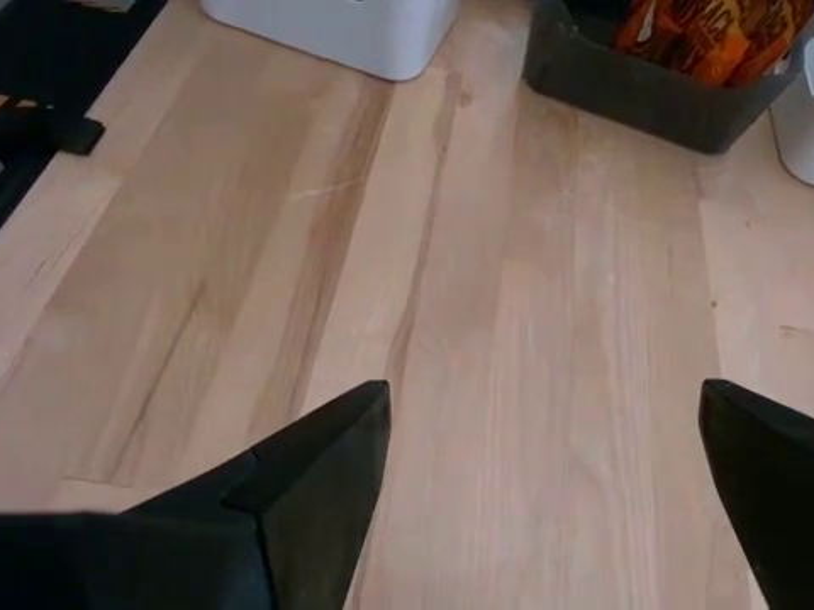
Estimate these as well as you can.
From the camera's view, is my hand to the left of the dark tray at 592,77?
yes
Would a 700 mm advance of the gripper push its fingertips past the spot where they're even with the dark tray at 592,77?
yes
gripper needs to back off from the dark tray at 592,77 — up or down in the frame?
down
